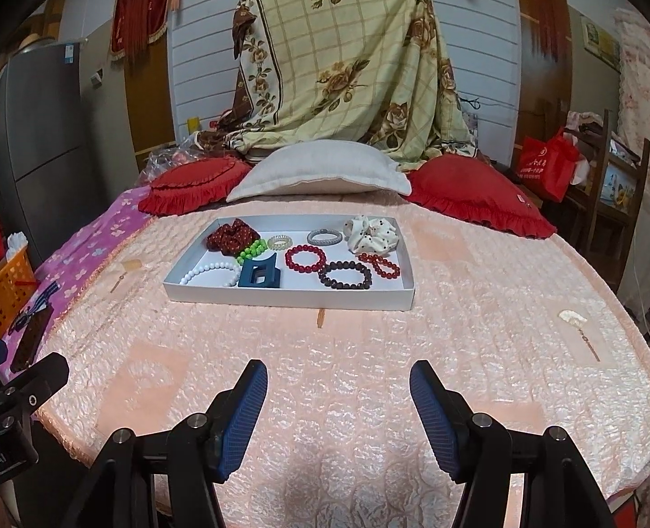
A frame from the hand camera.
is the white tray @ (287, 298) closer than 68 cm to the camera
yes
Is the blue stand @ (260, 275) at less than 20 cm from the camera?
no
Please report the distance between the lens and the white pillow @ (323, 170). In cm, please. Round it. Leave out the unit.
59
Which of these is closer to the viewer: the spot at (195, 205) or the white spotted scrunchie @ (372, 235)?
white spotted scrunchie @ (372, 235)
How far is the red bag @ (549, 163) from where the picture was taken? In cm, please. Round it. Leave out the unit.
83
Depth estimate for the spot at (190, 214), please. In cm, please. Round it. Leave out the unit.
62
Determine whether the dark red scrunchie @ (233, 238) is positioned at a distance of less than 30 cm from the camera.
no
